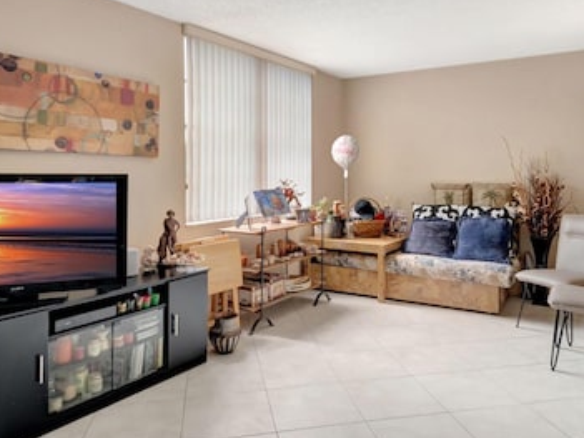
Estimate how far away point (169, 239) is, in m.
3.29
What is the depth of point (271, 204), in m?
4.43
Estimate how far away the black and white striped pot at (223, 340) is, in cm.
337.9
